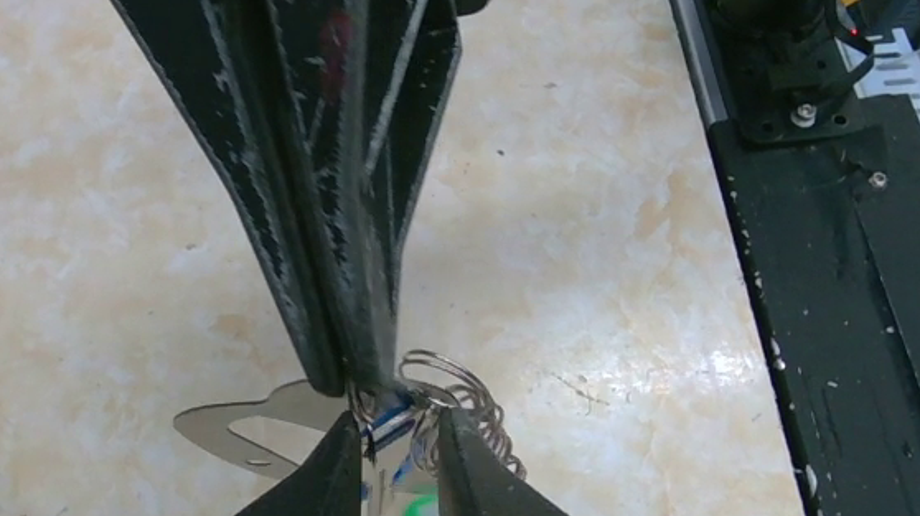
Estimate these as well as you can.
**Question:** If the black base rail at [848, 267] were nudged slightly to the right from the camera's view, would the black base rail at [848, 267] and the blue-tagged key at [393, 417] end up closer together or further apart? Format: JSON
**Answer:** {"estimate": "further apart"}

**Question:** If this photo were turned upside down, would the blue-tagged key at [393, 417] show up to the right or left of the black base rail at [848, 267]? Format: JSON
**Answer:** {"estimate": "right"}

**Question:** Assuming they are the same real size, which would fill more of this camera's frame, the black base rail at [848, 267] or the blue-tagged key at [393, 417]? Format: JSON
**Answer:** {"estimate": "the blue-tagged key"}

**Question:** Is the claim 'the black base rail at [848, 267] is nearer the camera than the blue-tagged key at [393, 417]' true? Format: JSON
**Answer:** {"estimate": "no"}

